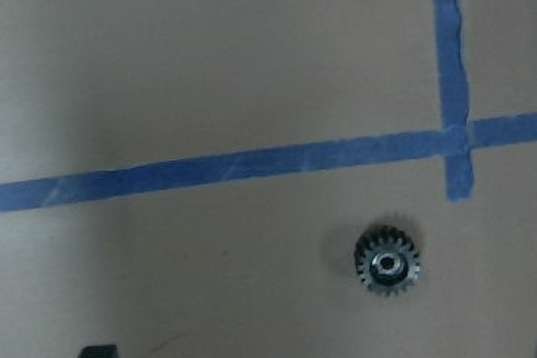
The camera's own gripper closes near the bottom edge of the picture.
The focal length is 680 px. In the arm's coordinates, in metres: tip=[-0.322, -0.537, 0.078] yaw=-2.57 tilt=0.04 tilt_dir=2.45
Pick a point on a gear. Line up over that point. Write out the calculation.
Gear: at (386, 252)
Spot straight below the gripper: (304, 241)
Gap right in the image ≈ 0.028 m
Gap up in the image ≈ -0.001 m
Image right, in the arm's axes = (cos(yaw), sin(yaw)) = (cos(-2.57), sin(-2.57)) = (-0.841, -0.541)
Image up, in the arm's axes = (-sin(yaw), cos(yaw)) = (0.541, -0.841)
Move = gap right * image right + gap up * image up = 0.028 * (-0.841, -0.541) + (-0.001) * (0.541, -0.841) = (-0.024, -0.014) m
New position = tip + move = (-0.322, -0.537) + (-0.024, -0.014) = (-0.346, -0.551) m
Length of the move = sqrt((-0.024)^2 + (-0.014)^2) = 0.028 m
Lined up before moving (within 0.02 m)? 0.028 >= 0.02, so no
